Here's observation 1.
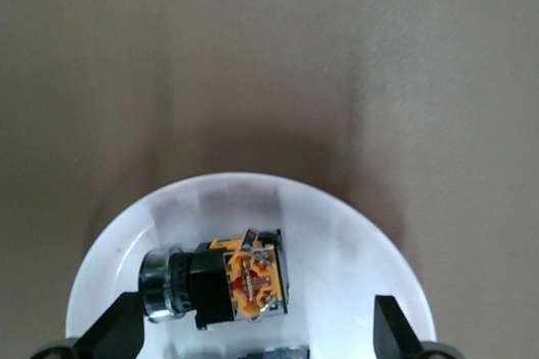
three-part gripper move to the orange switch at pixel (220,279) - left: 1.9 centimeters, then up: 0.7 centimeters, then forward: 1.0 centimeters
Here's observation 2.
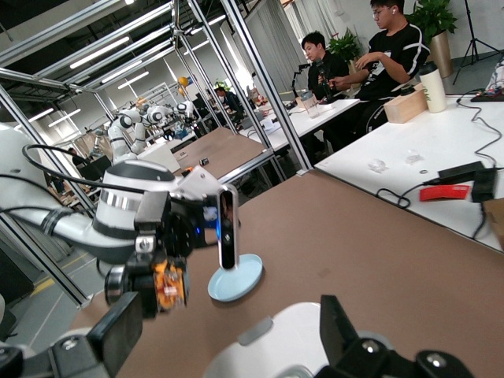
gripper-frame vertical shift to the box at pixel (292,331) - down: 19.7 centimeters
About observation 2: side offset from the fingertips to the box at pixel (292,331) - right: 7.4 centimeters
